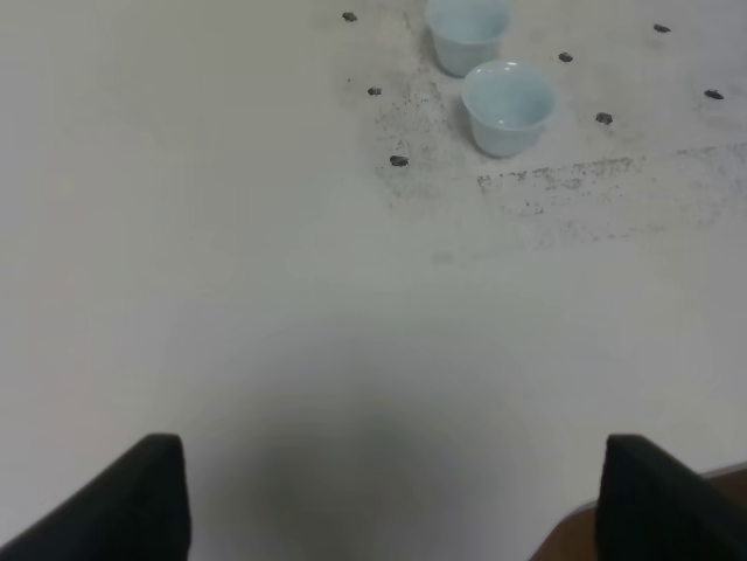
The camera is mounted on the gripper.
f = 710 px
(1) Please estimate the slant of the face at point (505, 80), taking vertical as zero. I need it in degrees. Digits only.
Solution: 39
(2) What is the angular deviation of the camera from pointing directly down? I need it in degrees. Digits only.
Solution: 35
